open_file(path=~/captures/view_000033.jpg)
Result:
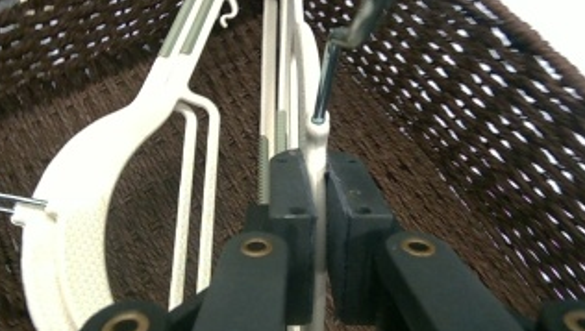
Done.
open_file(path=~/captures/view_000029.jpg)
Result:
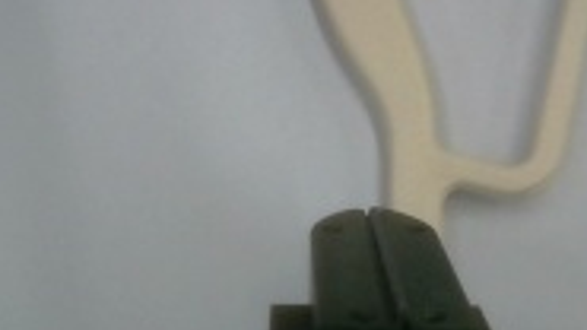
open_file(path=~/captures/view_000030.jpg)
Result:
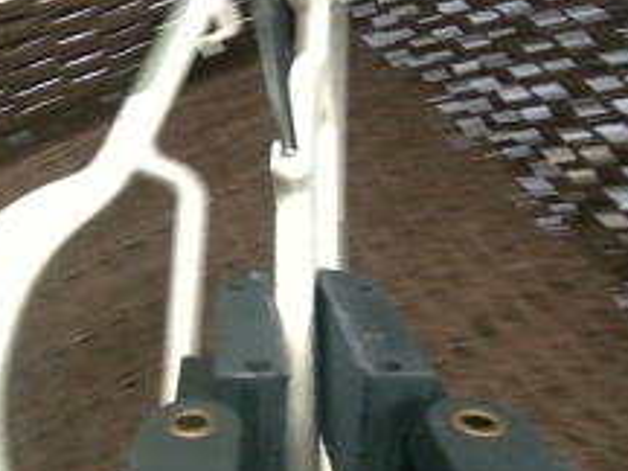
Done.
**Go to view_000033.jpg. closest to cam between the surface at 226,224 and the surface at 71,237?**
The surface at 71,237.

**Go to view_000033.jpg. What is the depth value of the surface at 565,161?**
188 mm.

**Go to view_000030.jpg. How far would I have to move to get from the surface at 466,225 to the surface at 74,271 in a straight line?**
153 mm.

